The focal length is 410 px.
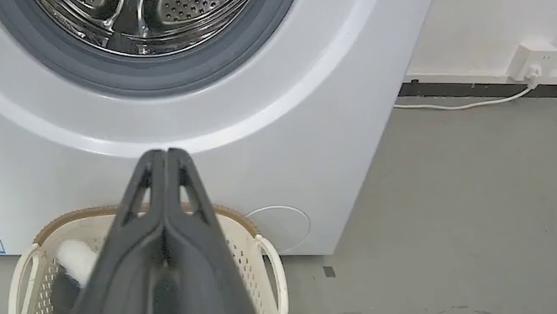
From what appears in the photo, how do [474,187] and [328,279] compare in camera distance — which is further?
[474,187]

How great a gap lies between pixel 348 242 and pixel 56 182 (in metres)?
0.507

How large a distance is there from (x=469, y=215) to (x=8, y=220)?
2.697ft

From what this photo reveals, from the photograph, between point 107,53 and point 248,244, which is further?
point 248,244

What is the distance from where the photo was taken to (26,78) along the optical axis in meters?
0.420

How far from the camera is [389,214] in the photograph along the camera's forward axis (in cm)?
85.1

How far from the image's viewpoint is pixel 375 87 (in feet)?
1.663

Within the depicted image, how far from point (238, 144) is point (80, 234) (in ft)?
0.810

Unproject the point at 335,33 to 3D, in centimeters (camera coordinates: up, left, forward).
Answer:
(13.6, -6.1, 47.1)

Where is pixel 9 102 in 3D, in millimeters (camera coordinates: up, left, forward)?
(64, 317, 429)

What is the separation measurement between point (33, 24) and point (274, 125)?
30.1cm

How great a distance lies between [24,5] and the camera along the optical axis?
1.232ft

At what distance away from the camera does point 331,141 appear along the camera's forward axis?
1.796 ft

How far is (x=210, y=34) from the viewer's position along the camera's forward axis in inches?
18.58

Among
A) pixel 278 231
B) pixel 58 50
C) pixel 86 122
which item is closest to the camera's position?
pixel 58 50

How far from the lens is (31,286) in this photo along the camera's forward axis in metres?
0.438

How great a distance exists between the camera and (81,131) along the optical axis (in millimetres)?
476

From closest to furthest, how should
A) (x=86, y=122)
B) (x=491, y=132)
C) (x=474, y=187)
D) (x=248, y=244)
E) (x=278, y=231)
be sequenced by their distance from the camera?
(x=86, y=122), (x=248, y=244), (x=278, y=231), (x=474, y=187), (x=491, y=132)

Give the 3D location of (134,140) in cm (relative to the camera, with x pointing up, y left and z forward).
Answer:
(2.0, 18.2, 50.0)

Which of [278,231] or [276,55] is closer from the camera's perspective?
[276,55]

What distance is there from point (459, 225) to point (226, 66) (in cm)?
59.5

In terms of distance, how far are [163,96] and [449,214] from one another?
0.634 m

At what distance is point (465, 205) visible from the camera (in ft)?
2.979
